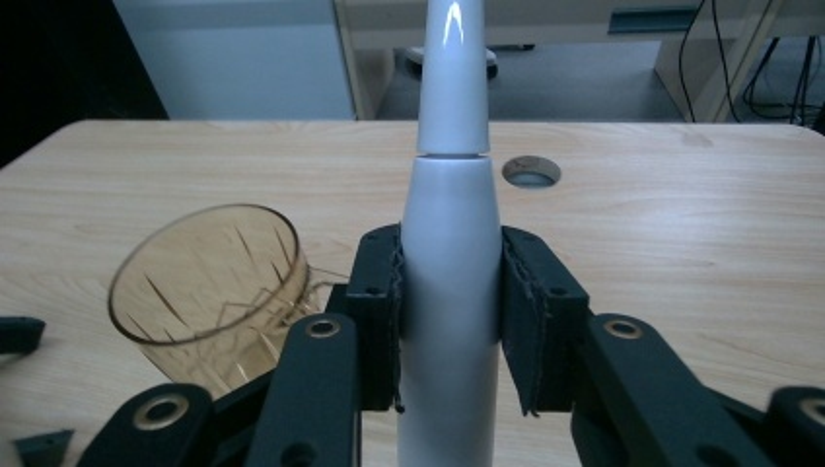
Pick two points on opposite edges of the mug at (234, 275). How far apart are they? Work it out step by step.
Real span: about 7.7 cm
Endpoints: (152, 362), (287, 220)
Span in the image = sqrt((287 - 152)^2 + (362 - 220)^2) = 196 px
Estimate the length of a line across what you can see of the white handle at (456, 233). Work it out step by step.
Real span: about 2.1 cm
Endpoints: (401, 232), (500, 234)
Span in the image = sqrt((500 - 401)^2 + (234 - 232)^2) = 99 px
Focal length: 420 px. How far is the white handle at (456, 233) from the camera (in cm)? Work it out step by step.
Depth = focal length * real span / span in the image = 420 * 2.1 / 99 = 8.9 cm
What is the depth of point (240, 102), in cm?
148.8
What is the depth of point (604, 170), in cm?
35.9
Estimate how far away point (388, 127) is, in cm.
44.0
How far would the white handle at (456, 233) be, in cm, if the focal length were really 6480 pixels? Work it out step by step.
Depth = focal length * real span / span in the image = 6480 * 2.1 / 99 = 137.5 cm
